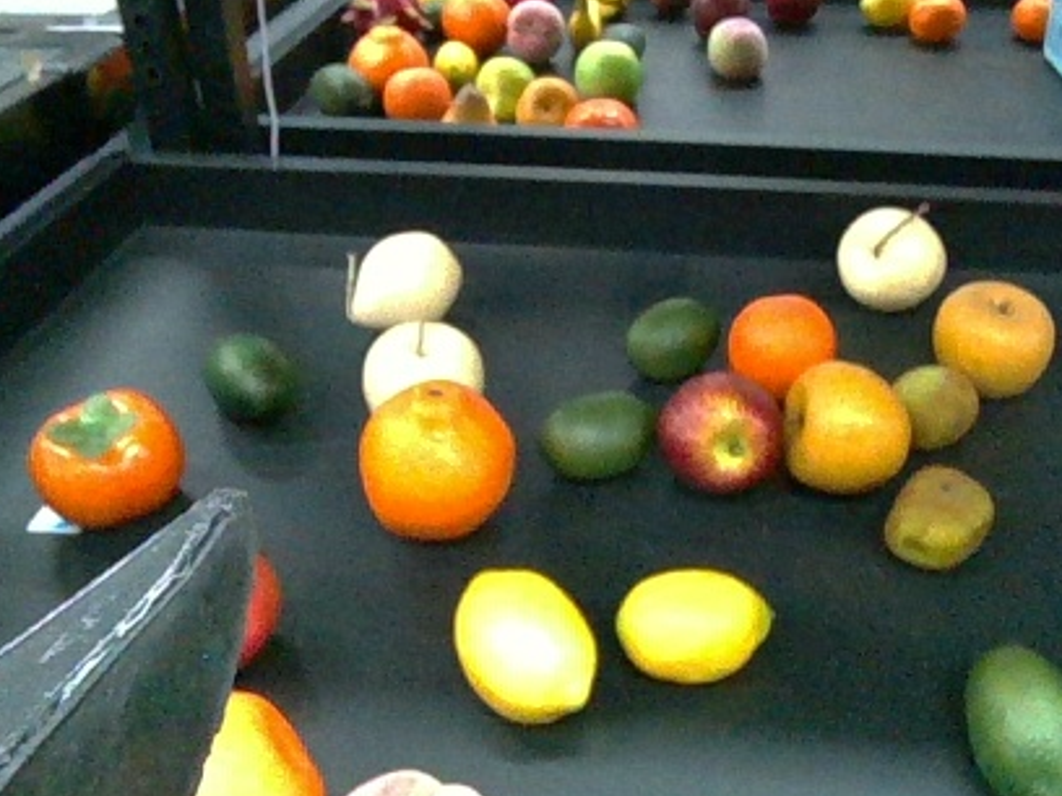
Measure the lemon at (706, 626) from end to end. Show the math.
True span ≈ 8.2 cm
Opposite edges: (618, 626), (769, 626)
Span in pixels = 769 − 618 = 151 px
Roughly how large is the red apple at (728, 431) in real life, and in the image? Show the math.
True span ≈ 8.1 cm
Opposite edges: (657, 431), (782, 431)
Span in pixels = 782 − 657 = 125 px
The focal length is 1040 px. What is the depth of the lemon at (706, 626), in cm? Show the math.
Depth = focal length × true span ÷ span in pixels = 1040 × 8.2 ÷ 151 = 56.5 cm
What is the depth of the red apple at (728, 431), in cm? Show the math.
Depth = focal length × true span ÷ span in pixels = 1040 × 8.1 ÷ 125 = 67.4 cm
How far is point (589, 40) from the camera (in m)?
1.613
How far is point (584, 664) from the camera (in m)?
0.529
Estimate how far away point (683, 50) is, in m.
1.655
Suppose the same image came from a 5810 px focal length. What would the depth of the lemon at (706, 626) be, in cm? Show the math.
Depth = focal length × true span ÷ span in pixels = 5810 × 8.2 ÷ 151 = 315.5 cm
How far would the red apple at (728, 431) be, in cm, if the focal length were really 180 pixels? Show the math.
Depth = focal length × true span ÷ span in pixels = 180 × 8.1 ÷ 125 = 11.7 cm
